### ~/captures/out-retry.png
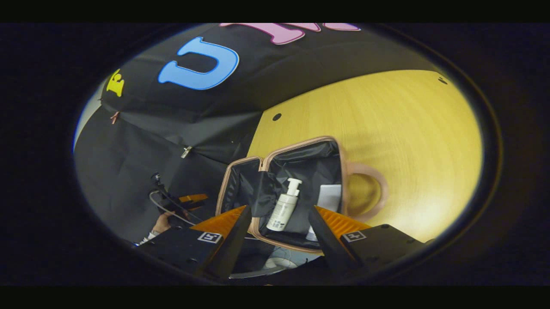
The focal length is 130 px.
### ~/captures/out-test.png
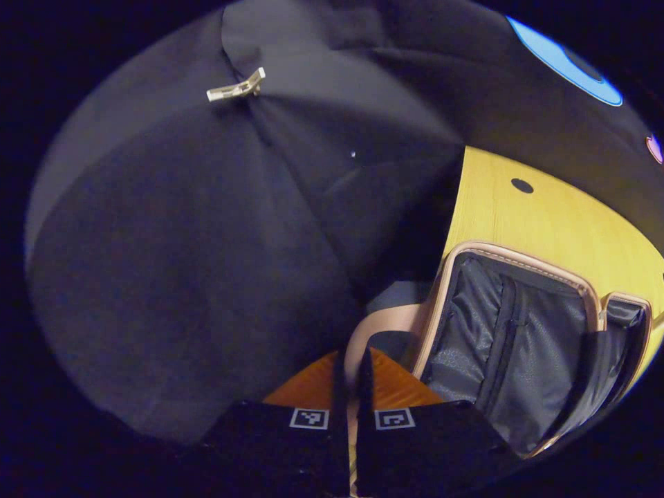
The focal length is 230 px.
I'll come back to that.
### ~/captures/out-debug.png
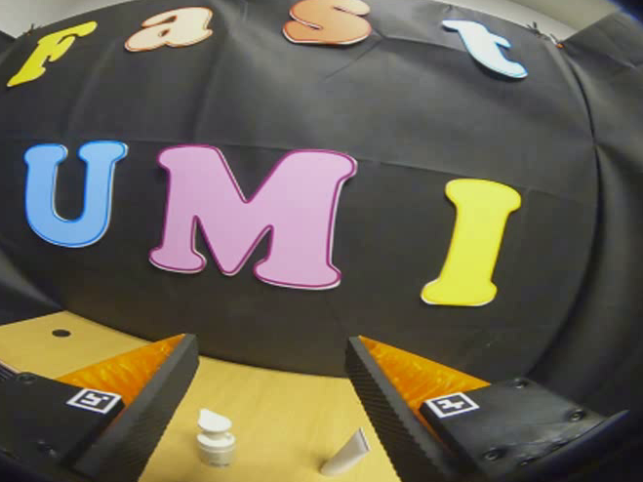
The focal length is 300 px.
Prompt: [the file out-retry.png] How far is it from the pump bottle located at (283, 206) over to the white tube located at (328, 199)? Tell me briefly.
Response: ~9.7 centimeters

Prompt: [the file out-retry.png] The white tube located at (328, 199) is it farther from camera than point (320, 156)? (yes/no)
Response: No

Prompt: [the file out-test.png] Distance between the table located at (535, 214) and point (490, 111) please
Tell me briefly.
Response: Straight line: 26.9 centimeters.

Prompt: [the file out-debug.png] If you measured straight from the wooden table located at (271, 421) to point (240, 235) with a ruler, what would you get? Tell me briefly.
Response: ~41.2 centimeters

